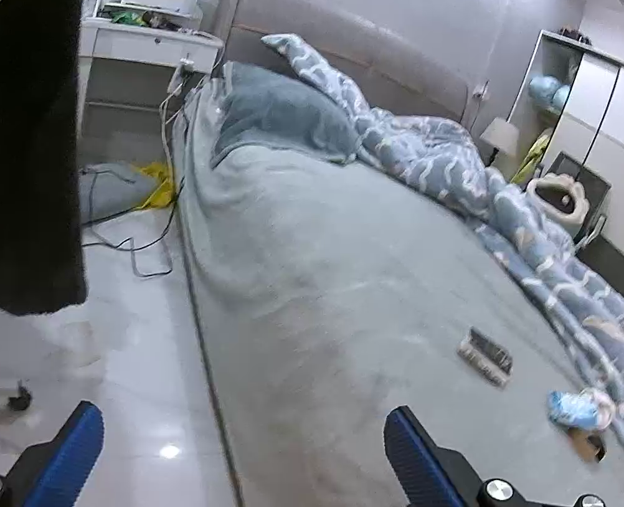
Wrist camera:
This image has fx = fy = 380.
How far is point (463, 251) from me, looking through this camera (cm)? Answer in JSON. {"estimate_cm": 79}
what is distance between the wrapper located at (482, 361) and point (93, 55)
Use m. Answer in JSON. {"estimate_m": 1.48}
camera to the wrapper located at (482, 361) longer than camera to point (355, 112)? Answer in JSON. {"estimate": false}
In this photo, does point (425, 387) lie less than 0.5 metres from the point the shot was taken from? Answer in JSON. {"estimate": true}
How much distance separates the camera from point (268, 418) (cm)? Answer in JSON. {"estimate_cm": 47}
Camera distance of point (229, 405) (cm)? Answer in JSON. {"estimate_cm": 59}
